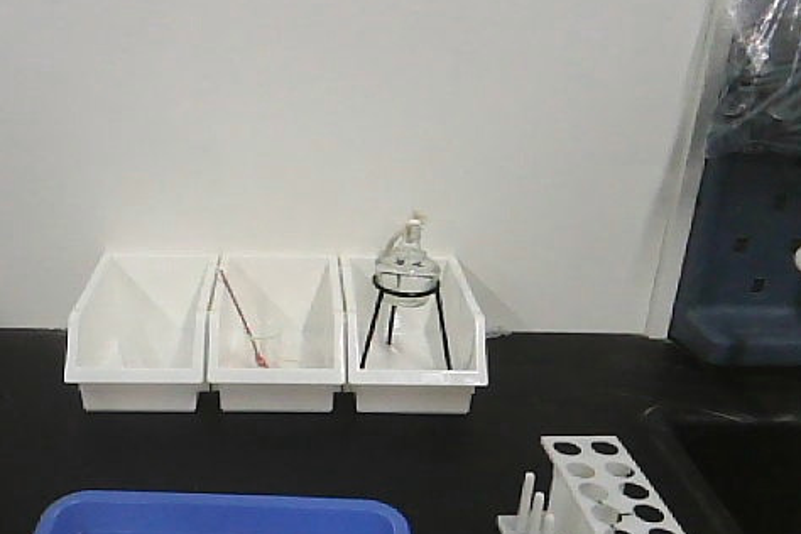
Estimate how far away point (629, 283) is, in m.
1.122
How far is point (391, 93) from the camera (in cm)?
101.7
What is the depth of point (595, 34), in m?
0.991
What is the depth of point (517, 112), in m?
1.026
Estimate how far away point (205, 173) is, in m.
1.062
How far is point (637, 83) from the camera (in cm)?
101.4
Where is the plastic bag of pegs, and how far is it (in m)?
(773, 103), 0.920 m
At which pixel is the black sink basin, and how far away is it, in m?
(747, 490), 0.415 m
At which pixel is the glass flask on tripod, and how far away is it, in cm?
(408, 274), 100.5 cm
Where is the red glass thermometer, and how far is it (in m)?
(257, 354), 1.046 m
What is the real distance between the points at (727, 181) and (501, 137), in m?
0.280
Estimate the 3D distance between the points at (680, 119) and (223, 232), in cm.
58.5
